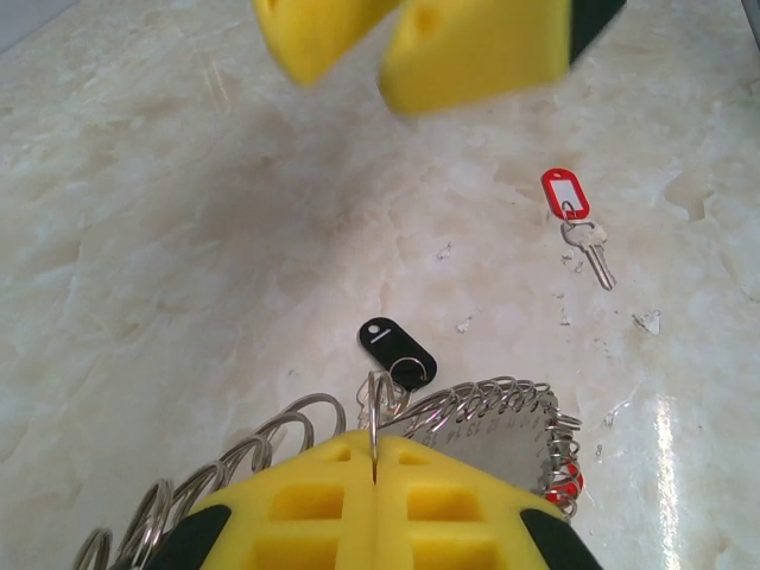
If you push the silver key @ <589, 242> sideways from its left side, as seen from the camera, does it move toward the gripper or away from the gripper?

away from the gripper

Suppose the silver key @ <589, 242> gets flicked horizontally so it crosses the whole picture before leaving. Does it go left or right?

left

